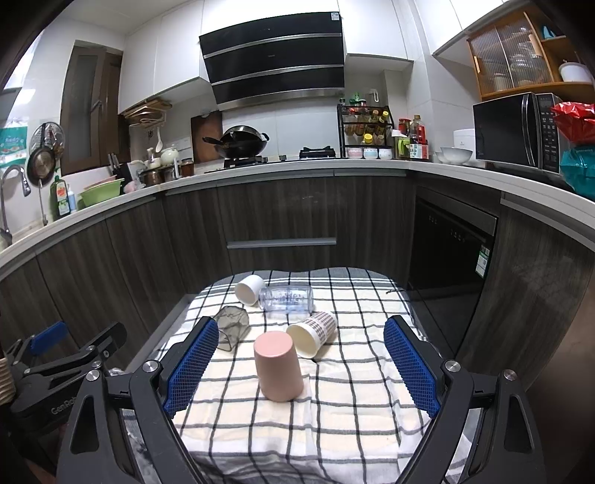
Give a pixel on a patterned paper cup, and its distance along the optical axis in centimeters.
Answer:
(312,333), 38.8 centimeters

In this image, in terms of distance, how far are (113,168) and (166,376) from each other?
1786 mm

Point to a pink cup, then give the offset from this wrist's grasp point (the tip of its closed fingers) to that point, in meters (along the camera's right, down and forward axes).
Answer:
(278, 370), offset (-0.033, 0.125, 0.165)

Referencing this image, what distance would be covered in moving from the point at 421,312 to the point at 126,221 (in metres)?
1.50

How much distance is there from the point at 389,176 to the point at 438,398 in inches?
43.27

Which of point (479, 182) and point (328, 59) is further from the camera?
point (328, 59)

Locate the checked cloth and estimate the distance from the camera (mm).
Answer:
(334, 416), 282 mm

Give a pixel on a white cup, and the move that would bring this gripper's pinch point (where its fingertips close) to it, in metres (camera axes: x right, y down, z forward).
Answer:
(248, 289), offset (-0.134, 0.049, 0.434)

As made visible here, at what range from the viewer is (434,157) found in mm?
980

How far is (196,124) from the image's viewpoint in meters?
1.43

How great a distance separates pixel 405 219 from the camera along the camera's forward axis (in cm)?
107.0

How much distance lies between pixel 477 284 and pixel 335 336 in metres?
0.46

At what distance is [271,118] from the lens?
1417mm

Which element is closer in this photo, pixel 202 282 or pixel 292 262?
pixel 292 262

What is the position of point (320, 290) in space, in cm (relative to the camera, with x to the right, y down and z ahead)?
(5.4, 9.6, 62.4)

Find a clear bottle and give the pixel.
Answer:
(286, 298)

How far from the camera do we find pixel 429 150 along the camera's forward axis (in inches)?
39.57

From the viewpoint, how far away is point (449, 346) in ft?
2.23

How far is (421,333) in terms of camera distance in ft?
1.40

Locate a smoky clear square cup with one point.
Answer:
(232, 328)

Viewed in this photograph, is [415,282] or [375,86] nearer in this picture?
[415,282]

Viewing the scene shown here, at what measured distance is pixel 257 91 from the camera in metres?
1.22

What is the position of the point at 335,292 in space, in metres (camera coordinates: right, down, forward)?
(0.095, 0.099, 0.610)
